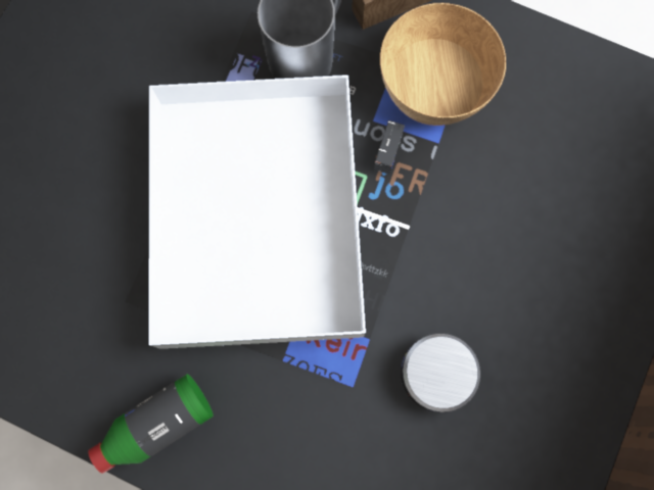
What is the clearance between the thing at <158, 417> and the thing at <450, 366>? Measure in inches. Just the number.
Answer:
8
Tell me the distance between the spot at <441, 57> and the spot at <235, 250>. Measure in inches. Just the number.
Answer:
14
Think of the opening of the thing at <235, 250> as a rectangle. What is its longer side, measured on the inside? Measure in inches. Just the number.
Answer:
12
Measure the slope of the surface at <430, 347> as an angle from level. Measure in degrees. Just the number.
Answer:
0
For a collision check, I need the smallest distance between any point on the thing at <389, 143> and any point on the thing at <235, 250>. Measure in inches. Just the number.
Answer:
1
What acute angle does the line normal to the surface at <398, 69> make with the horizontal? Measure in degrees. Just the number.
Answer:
89
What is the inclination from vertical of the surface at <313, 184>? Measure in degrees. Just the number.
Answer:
90
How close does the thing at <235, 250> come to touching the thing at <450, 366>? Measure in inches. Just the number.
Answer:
2
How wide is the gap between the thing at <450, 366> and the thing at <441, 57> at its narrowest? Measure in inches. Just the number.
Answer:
10
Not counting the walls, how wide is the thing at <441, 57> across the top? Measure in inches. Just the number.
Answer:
6
